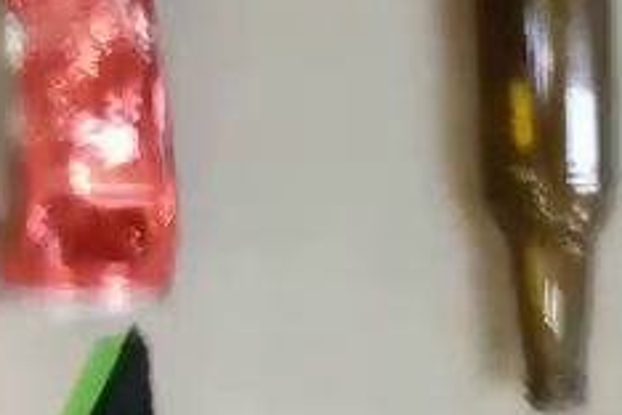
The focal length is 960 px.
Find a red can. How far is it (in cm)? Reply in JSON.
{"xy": [89, 240], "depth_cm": 24.3}
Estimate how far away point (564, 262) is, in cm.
36.2
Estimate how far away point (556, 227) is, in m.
0.36
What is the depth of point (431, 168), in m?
0.37
